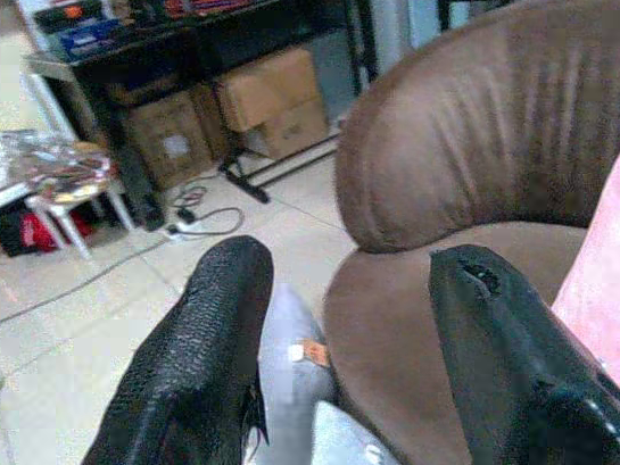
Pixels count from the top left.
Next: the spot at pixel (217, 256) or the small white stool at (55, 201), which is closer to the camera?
The spot at pixel (217, 256).

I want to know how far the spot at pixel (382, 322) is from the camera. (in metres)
Around 0.683 m.

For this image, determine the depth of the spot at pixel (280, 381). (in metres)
Around 0.661 m.

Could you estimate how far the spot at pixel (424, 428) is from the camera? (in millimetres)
Around 553 mm.

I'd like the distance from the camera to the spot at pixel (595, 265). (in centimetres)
Around 35.3 cm.

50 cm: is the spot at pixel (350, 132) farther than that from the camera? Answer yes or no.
Yes.

